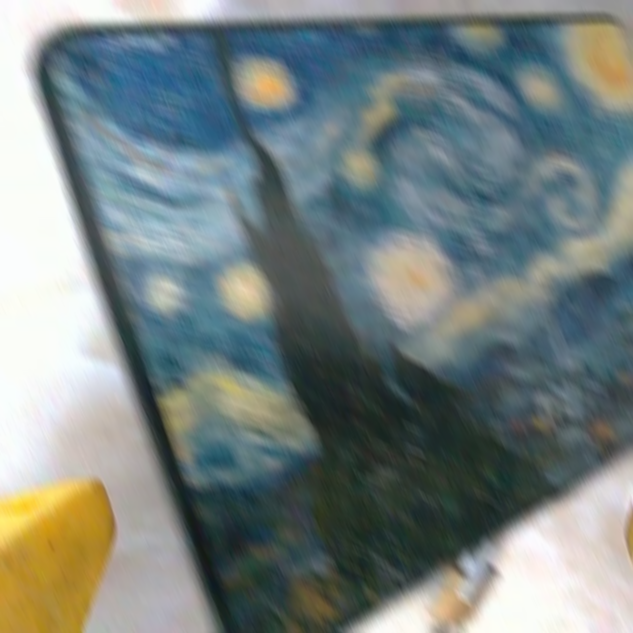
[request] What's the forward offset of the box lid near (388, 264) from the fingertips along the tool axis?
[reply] about 8.6 cm
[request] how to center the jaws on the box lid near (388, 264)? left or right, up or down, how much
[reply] right 0.6 cm; up 1.6 cm
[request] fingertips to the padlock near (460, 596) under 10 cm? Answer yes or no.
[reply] no
